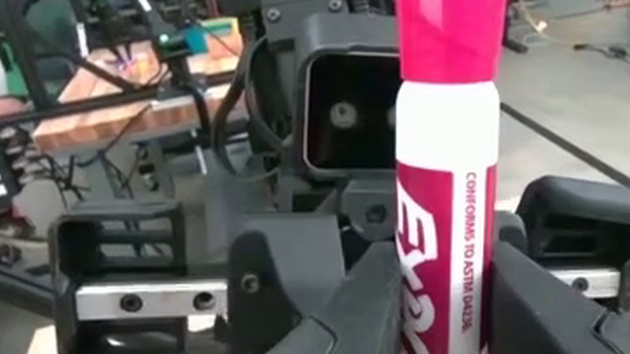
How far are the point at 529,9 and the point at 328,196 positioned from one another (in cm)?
533.2

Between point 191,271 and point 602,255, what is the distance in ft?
0.45

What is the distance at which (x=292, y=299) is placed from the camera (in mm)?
145

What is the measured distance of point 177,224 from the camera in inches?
6.89

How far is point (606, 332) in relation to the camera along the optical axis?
65 millimetres

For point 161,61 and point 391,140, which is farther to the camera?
point 161,61

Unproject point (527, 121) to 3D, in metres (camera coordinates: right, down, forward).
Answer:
(1.233, -0.325, 3.162)

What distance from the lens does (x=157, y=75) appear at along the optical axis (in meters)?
1.69

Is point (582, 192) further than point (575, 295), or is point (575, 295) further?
point (582, 192)

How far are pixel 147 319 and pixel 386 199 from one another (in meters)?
0.08

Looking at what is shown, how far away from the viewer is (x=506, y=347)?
0.275 ft

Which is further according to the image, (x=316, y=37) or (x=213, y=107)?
(x=213, y=107)

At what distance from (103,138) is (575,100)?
277.9cm

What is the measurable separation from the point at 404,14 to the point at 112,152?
70.61 inches

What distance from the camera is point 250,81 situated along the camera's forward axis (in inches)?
9.65

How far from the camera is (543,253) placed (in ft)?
0.61

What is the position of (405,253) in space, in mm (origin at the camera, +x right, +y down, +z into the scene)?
(15, 13, 94)

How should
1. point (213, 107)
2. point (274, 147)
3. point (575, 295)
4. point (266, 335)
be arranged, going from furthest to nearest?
point (213, 107)
point (274, 147)
point (266, 335)
point (575, 295)

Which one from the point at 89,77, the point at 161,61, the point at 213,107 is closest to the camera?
the point at 213,107

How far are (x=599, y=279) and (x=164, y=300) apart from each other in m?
0.14

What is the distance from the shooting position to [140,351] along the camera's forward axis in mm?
185

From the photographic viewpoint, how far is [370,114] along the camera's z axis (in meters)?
0.19

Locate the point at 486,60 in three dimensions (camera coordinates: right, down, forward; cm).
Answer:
(2.6, -1.8, 8.4)
